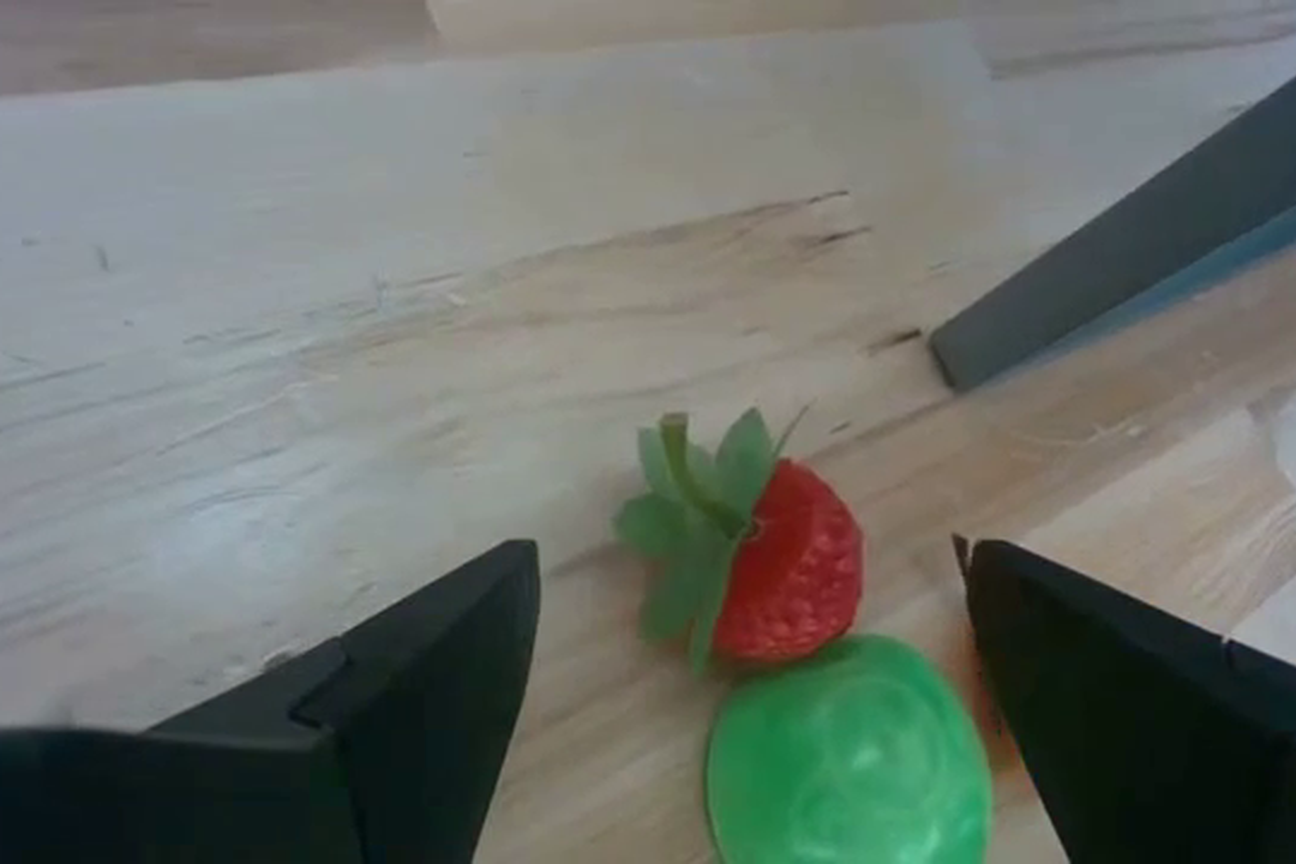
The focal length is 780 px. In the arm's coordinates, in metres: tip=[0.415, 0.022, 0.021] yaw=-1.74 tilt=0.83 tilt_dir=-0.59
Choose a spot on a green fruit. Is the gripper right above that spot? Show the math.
Green fruit: at (850, 766)
Spot straight below the gripper: (760, 579)
Offset right in the image ≈ 0.018 m
Offset up in the image ≈ -0.025 m
Image right, in the arm's axes = (cos(yaw), sin(yaw)) = (cos(-1.74), sin(-1.74)) = (-0.168, -0.986)
Image up, in the arm's axes = (-sin(yaw), cos(yaw)) = (0.986, -0.168)
Move = offset right × image right + offset up × image up = 0.018 × (-0.168, -0.986) + (-0.025) × (0.986, -0.168) = (-0.028, -0.014) m
New position = tip + move = (0.415, 0.022) + (-0.028, -0.014) = (0.387, 0.008) m
Length of the move = √((-0.028)² + (-0.014)²) = 0.031 m
Lined up (within 0.02 m)? 0.031 ≥ 0.02, so no
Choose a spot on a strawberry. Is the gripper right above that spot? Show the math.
Strawberry: at (781, 558)
Spot straight below the gripper: (760, 579)
Offset right in the image ≈ 0.003 m
Offset up in the image ≈ 0.004 m
Image right, in the arm's axes = (cos(yaw), sin(yaw)) = (cos(-1.74), sin(-1.74)) = (-0.168, -0.986)
Image up, in the arm's axes = (-sin(yaw), cos(yaw)) = (0.986, -0.168)
Move = offset right × image right + offset up × image up = 0.003 × (-0.168, -0.986) + 0.004 × (0.986, -0.168) = (0.003, -0.004) m
New position = tip + move = (0.415, 0.022) + (0.003, -0.004) = (0.418, 0.018) m
Length of the move = √(0.003² + (-0.004)²) = 0.005 m
Lined up (within 0.02 m)? 0.005 < 0.02, so yes
